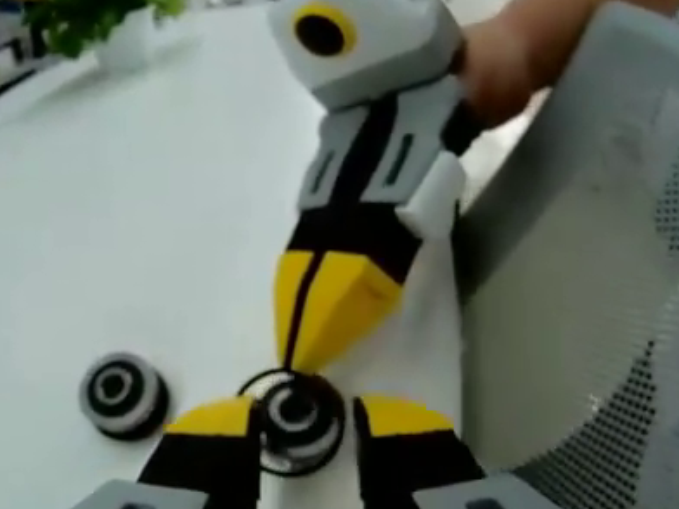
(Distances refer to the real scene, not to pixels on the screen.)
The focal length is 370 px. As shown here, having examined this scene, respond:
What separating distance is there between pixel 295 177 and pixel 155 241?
0.123 m

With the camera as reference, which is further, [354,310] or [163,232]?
[163,232]

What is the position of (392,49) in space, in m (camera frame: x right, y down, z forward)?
(0.023, -0.081, 0.129)

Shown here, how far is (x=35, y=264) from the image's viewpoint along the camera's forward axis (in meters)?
0.215

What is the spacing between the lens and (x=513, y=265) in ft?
0.712

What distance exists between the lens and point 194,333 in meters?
0.187

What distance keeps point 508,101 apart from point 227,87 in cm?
41.6

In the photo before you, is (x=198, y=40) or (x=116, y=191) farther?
(x=198, y=40)

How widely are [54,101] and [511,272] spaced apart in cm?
80.3

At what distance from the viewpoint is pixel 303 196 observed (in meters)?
0.170

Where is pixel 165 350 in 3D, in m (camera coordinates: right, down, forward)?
(-0.092, 0.053, 0.177)

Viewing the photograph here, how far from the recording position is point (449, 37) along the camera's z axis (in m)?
0.134

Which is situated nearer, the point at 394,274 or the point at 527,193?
the point at 394,274

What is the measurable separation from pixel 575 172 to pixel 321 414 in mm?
184

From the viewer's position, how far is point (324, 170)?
0.168 m

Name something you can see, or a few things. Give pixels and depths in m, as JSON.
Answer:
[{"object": "metal wheel", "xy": [297, 421], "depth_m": 0.137}]

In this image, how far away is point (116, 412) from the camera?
0.130 meters

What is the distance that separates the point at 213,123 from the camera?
379 millimetres
